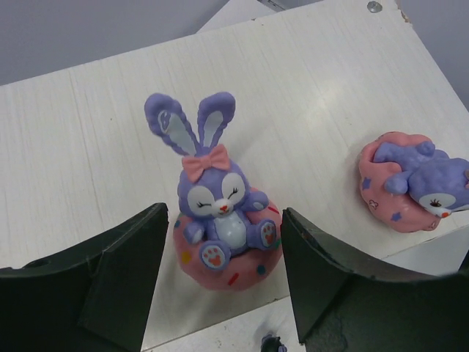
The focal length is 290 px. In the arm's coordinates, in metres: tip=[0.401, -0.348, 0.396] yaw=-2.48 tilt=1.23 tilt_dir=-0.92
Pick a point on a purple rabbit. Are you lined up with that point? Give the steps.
Purple rabbit: at (215, 194)
Where the gripper would land if it went straight down: (223, 212)
Offset right in the image ≈ -0.002 m
Offset up in the image ≈ 0.002 m
Image right, in the arm's axes = (cos(yaw), sin(yaw)) = (cos(-2.48), sin(-2.48)) = (-0.789, -0.614)
Image up, in the arm's axes = (-sin(yaw), cos(yaw)) = (0.614, -0.789)
Move = offset right × image right + offset up × image up = -0.002 × (-0.789, -0.614) + 0.002 × (0.614, -0.789) = (0.003, 0.000) m
Goal = tip + move = (0.401, -0.348) + (0.003, 0.000) = (0.404, -0.348) m
Distance to move = √(0.003² + 0.000²) = 0.003 m
Lined up (within 0.02 m)? 0.003 < 0.02, so yes
